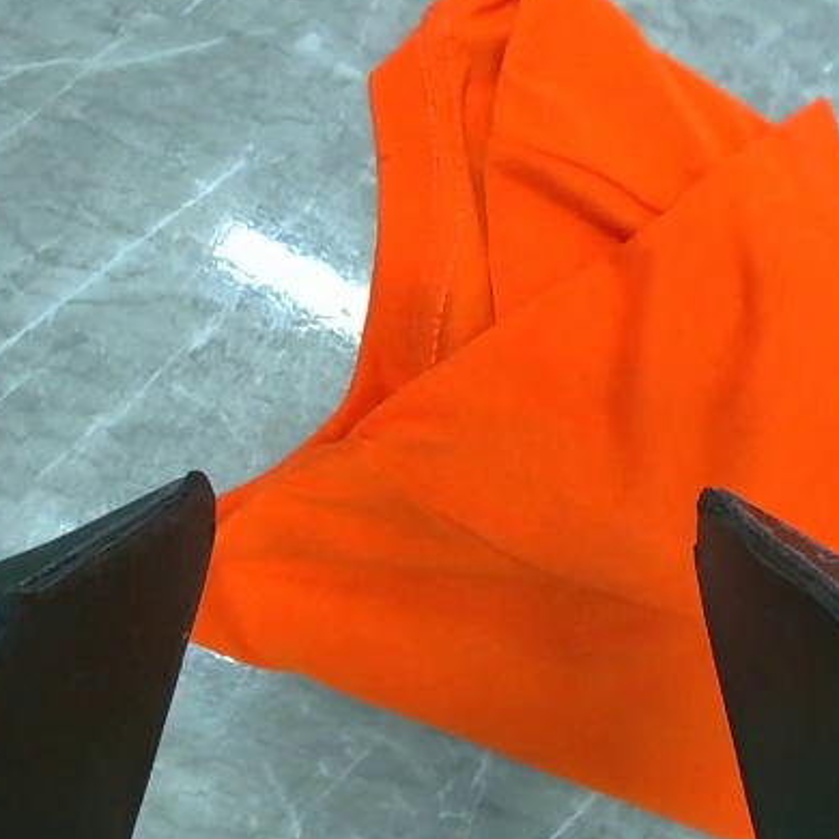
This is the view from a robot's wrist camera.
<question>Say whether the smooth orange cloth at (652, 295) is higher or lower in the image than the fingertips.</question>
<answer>higher</answer>
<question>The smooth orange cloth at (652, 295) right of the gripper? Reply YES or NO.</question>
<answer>YES</answer>
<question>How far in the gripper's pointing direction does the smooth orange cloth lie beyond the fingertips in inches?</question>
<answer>5</answer>
